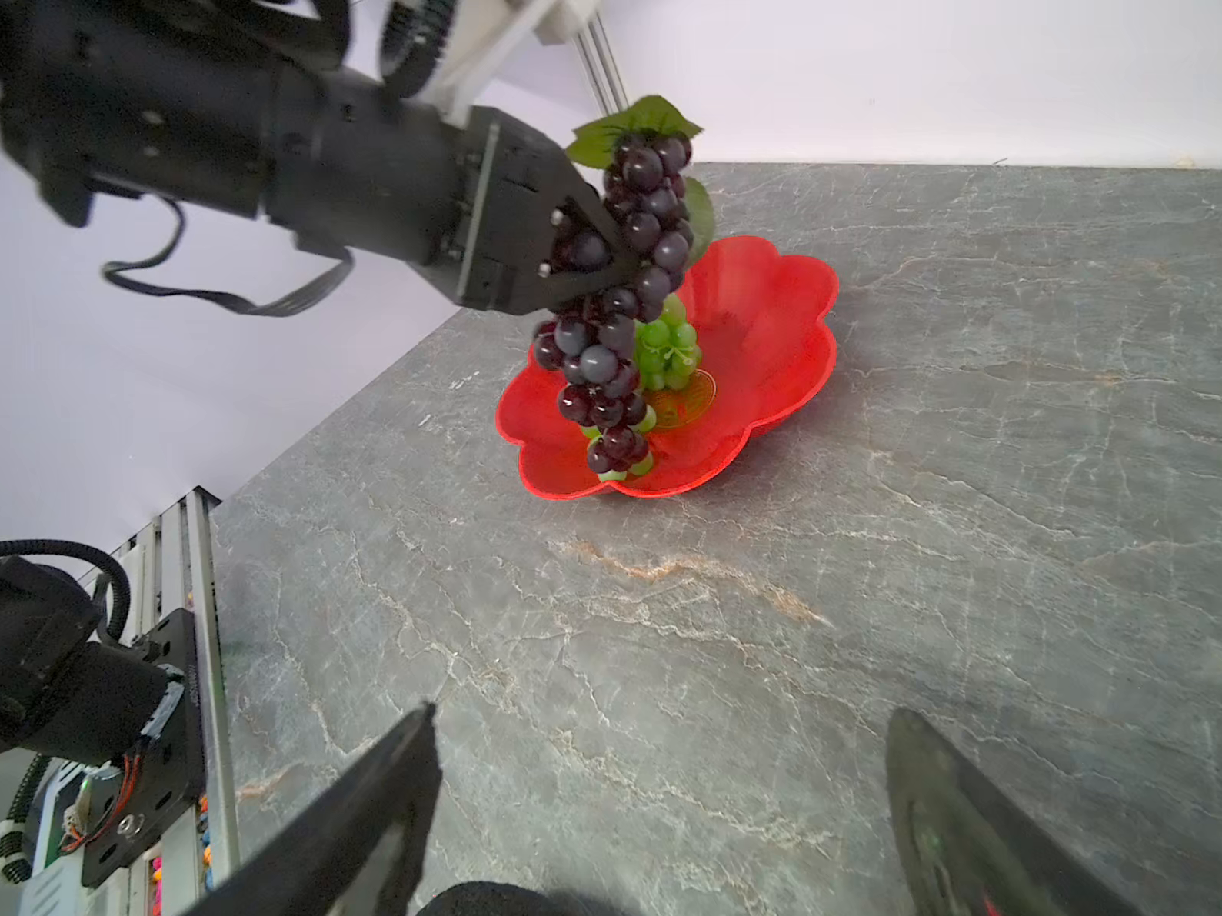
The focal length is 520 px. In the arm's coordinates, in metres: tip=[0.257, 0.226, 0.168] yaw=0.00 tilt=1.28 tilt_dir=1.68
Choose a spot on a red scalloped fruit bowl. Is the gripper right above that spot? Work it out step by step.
Red scalloped fruit bowl: at (777, 335)
Going straight down, the gripper lands at: (801, 878)
Error right in the image: about 0.046 m, ignoring height (the point only appears left of the landing spot because of the viewpoint)
Error up in the image: about 0.292 m
Image right, in the arm's axes = (cos(yaw), sin(yaw)) = (cos(0.00), sin(0.00)) = (1.000, 0.000)
Image up, in the arm's axes = (-sin(yaw), cos(yaw)) = (0.000, 1.000)
Move = error right * image right + error up * image up = 0.046 * (1.000, 0.000) + 0.292 * (0.000, 1.000) = (0.046, 0.292) m
New position = tip + move = (0.257, 0.226) + (0.046, 0.292) = (0.303, 0.518) m
Length of the move = sqrt(0.046^2 + 0.292^2) = 0.296 m
Lined up (within 0.02 m)? 0.296 >= 0.02, so no
